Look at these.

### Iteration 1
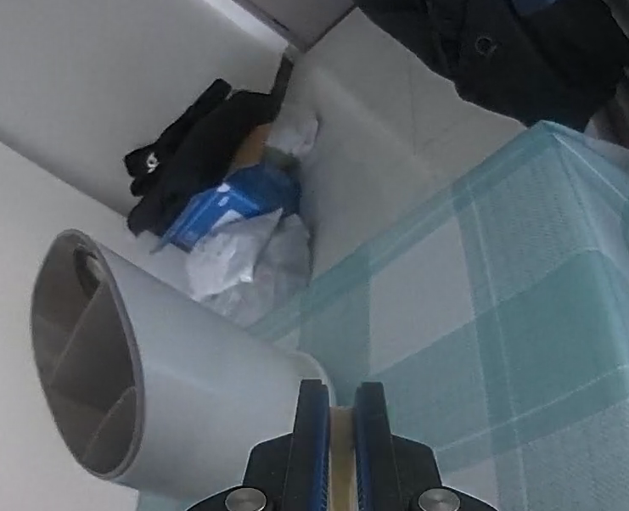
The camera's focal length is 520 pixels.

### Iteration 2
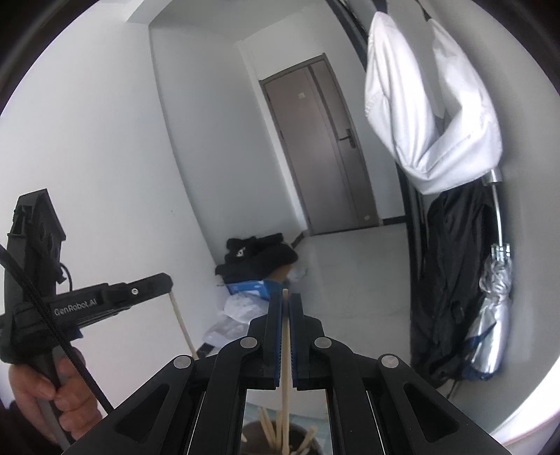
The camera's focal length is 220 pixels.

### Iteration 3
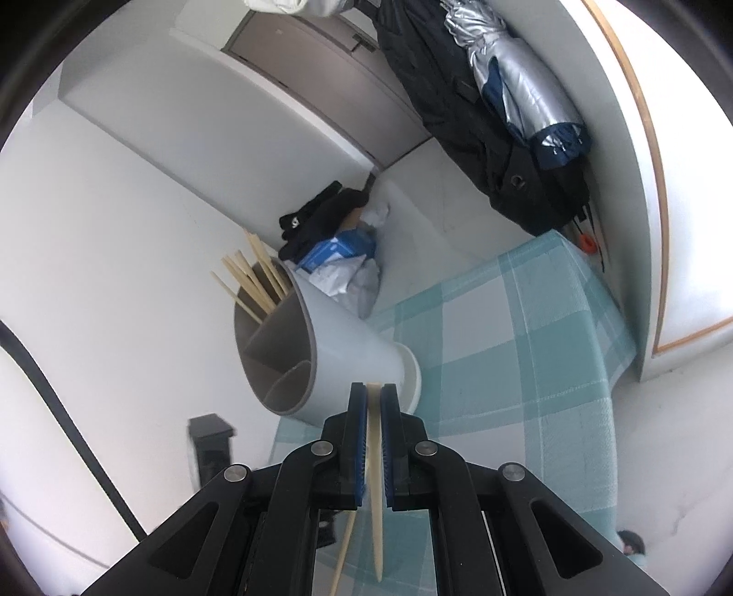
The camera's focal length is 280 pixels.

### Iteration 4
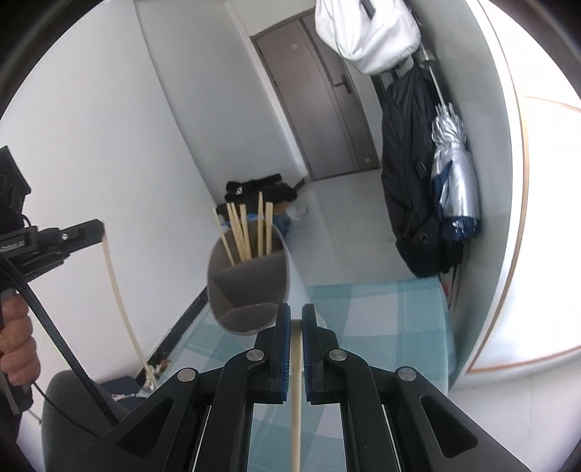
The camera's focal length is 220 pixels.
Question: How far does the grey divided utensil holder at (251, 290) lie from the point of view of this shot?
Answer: 265 mm

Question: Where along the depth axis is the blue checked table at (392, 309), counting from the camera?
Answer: 292 mm

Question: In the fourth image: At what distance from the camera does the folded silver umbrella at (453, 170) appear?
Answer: 263 mm

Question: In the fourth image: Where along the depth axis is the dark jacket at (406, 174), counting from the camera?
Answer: 356 mm

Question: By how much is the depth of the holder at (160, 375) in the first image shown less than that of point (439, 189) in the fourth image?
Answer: 67 mm

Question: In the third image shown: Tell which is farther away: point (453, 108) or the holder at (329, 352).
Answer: point (453, 108)

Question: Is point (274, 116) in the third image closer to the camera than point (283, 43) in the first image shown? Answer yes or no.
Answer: yes

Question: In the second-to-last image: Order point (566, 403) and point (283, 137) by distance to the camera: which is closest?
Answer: point (566, 403)

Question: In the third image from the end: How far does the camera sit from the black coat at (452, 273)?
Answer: 244 mm

